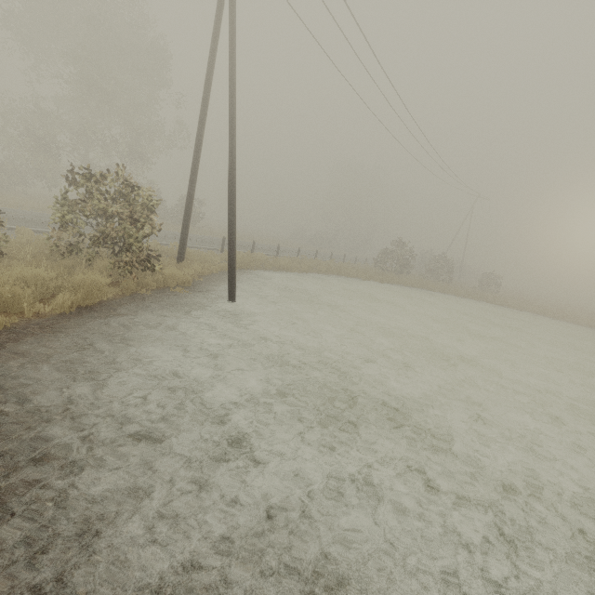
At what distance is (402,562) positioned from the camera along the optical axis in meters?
2.82

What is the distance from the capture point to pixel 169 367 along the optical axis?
16.7 feet

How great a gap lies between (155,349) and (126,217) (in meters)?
4.70

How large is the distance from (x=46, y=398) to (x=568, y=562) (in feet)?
20.8

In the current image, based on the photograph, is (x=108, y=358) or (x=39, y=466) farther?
(x=108, y=358)

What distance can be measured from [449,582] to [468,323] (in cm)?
1532

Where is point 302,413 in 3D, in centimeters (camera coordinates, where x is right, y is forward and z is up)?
(8, 475, -185)

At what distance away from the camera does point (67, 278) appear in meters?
7.37

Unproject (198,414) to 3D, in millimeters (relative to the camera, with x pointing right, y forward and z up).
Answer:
(-1375, 4133, -1621)

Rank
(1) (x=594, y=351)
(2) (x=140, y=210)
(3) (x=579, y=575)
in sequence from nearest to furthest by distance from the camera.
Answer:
(3) (x=579, y=575) → (2) (x=140, y=210) → (1) (x=594, y=351)

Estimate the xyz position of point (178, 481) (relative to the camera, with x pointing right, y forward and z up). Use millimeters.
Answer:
(-1236, 3078, -1900)

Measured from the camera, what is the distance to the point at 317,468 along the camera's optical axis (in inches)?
146

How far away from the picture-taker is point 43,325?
5.37 metres

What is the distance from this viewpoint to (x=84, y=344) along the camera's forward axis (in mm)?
5129

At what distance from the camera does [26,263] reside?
7.18m

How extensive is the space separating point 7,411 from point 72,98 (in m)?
29.3

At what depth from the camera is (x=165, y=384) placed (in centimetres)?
460

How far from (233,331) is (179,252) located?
589 centimetres

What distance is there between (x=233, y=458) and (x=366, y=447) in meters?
1.94

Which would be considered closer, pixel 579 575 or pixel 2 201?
pixel 579 575

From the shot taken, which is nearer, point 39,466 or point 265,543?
point 265,543

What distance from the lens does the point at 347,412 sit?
5.09 m

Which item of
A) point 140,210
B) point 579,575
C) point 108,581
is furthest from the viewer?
point 140,210
